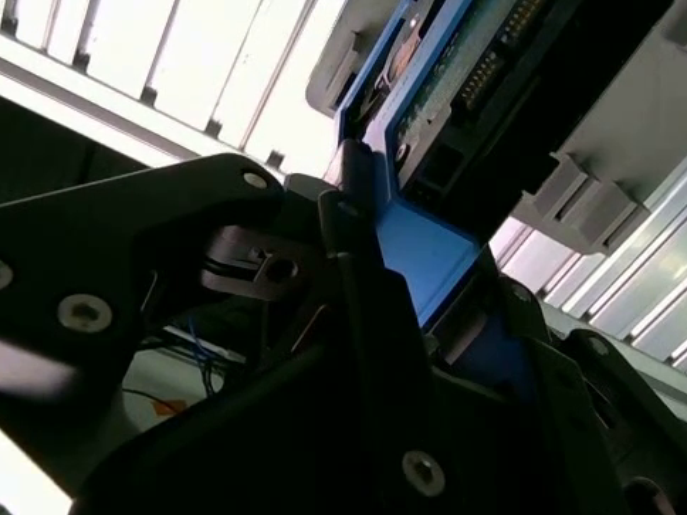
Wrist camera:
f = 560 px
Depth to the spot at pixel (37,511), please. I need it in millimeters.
67 mm
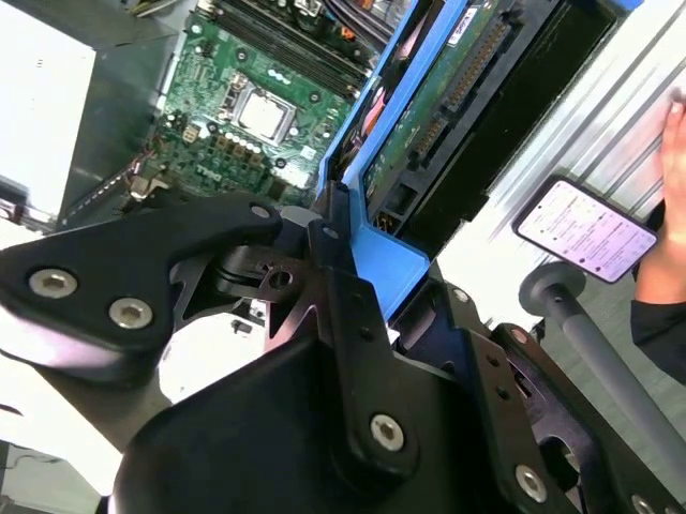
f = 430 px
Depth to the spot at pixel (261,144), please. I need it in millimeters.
423 mm
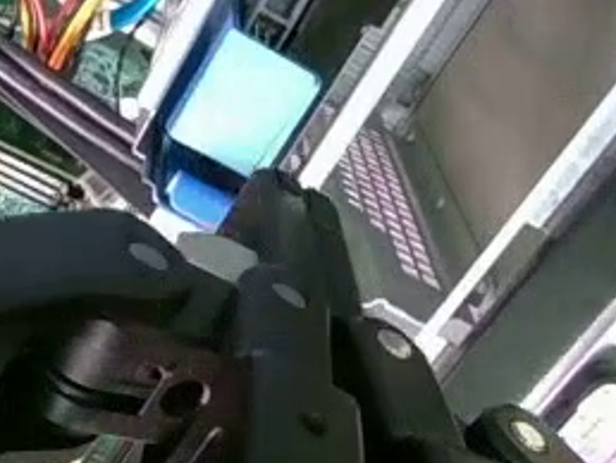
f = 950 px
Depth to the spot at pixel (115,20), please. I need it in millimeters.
277 mm
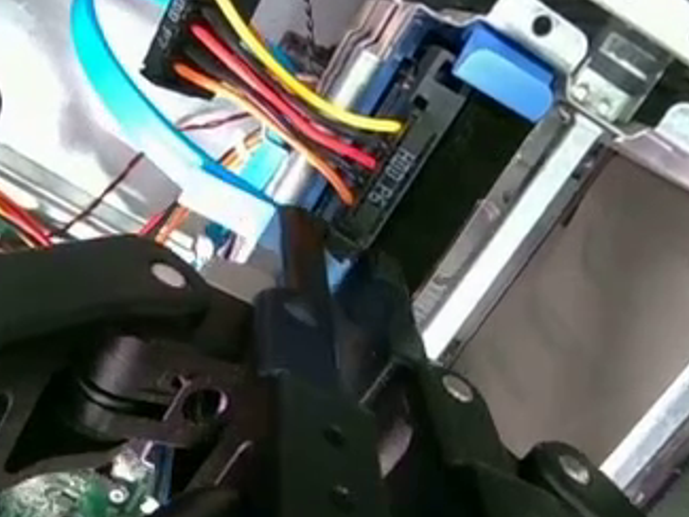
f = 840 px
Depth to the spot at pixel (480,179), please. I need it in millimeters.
157 mm
